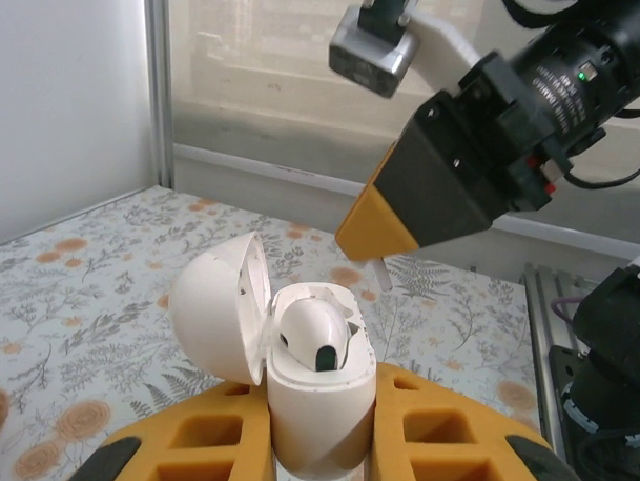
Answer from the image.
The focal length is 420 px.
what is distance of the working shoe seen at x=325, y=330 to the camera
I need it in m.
I don't see any working shoe in this image.
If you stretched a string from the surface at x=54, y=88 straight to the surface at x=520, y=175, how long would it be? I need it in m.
approximately 0.716 m
